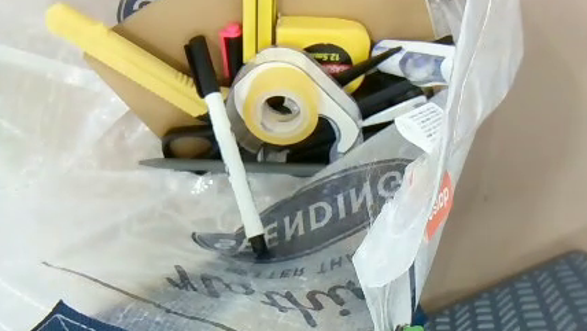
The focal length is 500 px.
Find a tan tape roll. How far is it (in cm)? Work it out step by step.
Position in the image: (287, 83)
Opposite edges: (244, 100), (318, 109)
Apparent span = sqrt((318 - 244)^2 + (109 - 100)^2) = 75 px
Real span: about 4.5 cm
Depth = focal length * real span / apparent span = 500 * 4.5 / 75 = 30.0 cm
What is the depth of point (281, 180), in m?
0.326
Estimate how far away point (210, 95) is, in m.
0.280
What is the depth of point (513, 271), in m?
0.405
